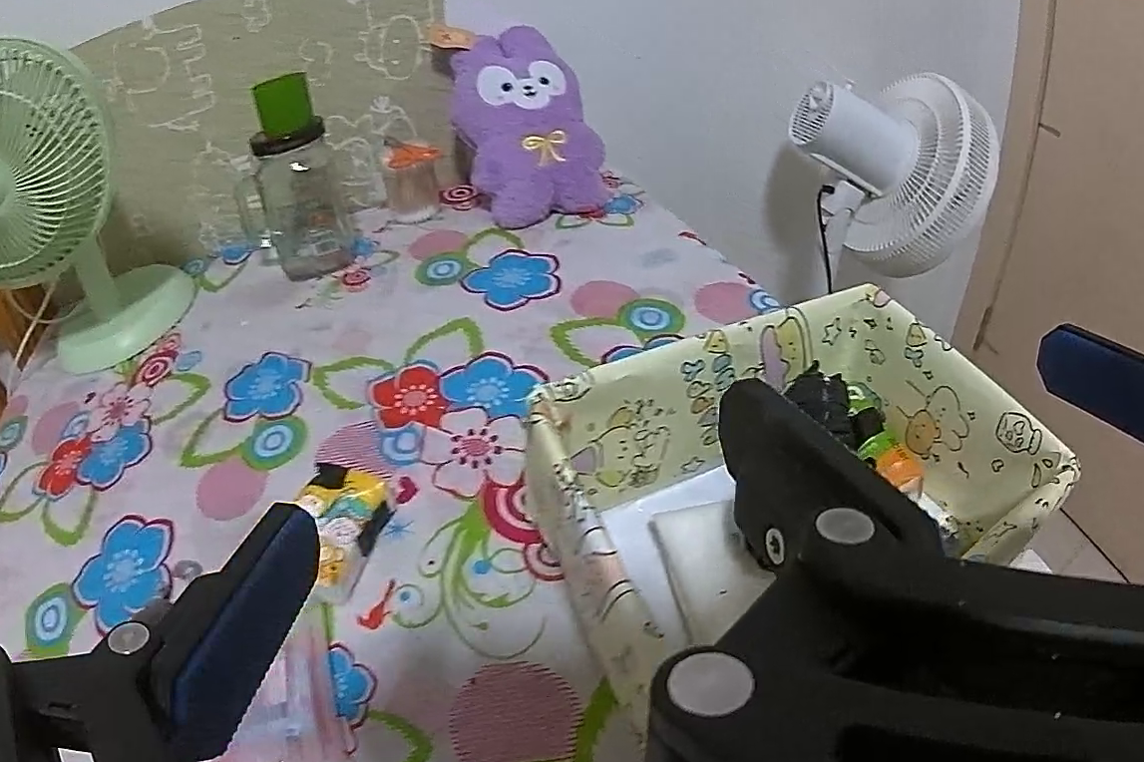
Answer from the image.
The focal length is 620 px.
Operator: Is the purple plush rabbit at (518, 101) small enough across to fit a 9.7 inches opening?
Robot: yes
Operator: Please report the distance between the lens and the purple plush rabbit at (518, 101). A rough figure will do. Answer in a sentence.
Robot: The camera is 22 inches from the purple plush rabbit at (518, 101).
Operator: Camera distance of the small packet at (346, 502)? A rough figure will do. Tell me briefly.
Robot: 12 inches or so.
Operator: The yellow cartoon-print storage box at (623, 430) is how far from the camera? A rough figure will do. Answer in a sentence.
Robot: It's about 11 inches away.
